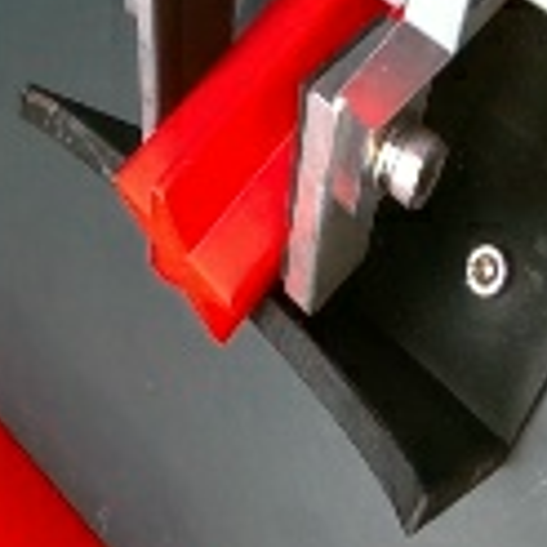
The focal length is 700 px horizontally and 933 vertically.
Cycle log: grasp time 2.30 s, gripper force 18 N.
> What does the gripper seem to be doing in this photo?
Placing or removing a grooved bar
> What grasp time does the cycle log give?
The log gives a grasp time of 2.30 s.
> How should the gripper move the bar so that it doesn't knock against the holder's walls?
Keep a firm grip and move it slowly, well clear of the walls.
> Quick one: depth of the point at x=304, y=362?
Approximately 147 mm.
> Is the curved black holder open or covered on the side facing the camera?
Open
